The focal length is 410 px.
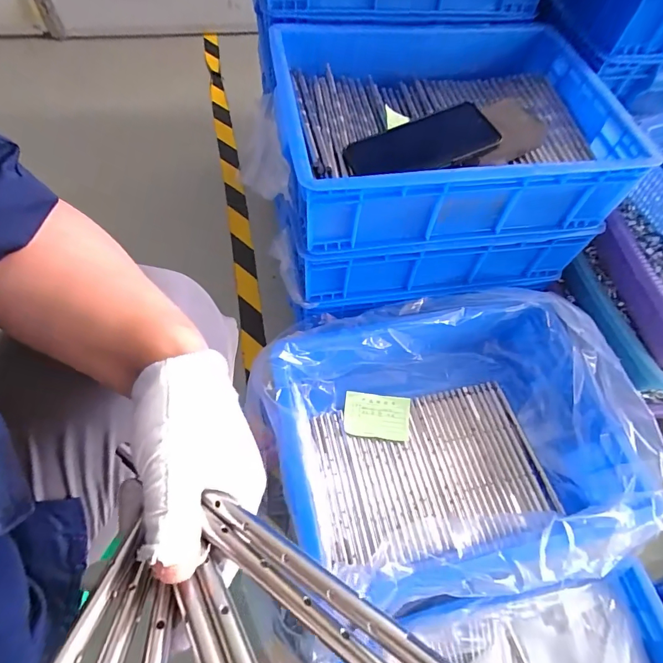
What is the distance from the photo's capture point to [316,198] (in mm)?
413

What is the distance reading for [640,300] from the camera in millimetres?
622

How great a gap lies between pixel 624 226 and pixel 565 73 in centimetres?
22.9

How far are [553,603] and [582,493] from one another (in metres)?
0.144

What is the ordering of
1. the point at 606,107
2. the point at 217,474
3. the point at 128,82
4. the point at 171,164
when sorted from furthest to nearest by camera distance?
1. the point at 171,164
2. the point at 128,82
3. the point at 606,107
4. the point at 217,474

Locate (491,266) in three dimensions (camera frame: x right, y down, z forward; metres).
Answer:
(0.223, -0.091, 0.573)

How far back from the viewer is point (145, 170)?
4.802 feet

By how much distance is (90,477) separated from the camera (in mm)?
314

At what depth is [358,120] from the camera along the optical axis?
1.702ft

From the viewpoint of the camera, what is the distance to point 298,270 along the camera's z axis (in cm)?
59.0

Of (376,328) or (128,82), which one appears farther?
(128,82)

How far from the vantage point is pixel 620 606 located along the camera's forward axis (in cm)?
52.9

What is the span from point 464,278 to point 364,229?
19.7 centimetres

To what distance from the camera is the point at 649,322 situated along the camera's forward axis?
0.607 meters

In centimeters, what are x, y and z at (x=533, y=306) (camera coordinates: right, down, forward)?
(28.4, -3.5, 57.7)

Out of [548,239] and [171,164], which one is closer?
[548,239]

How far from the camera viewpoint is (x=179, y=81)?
47.58 inches

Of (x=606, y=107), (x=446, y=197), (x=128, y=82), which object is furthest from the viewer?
(x=128, y=82)

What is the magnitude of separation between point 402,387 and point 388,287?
160mm

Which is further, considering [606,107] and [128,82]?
[128,82]

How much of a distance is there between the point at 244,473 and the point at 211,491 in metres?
0.020

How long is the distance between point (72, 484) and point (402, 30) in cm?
66.4

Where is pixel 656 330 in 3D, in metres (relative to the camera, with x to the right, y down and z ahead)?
(0.475, -0.001, 0.598)
